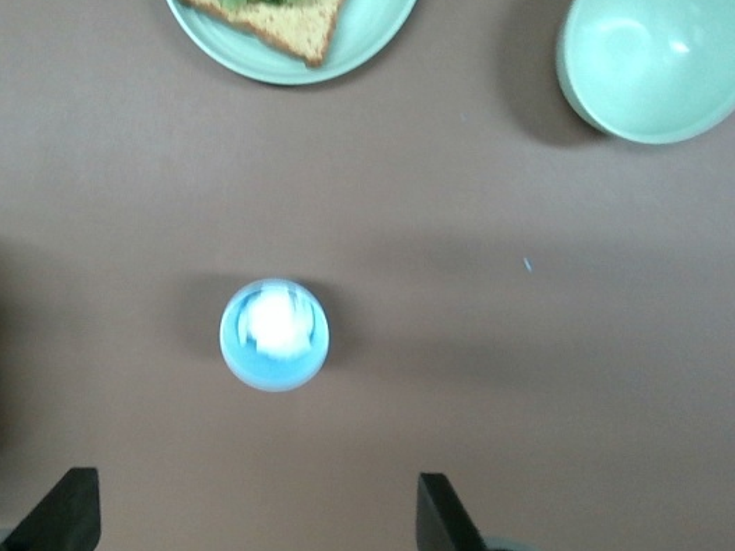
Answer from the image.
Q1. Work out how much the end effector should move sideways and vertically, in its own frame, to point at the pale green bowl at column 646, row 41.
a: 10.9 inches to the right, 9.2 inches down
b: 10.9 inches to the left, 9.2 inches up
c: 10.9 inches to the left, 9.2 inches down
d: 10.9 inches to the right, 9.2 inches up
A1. d

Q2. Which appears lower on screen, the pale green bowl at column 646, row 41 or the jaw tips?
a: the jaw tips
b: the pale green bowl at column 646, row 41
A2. a

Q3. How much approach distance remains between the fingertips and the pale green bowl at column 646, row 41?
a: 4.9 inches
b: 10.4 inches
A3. b

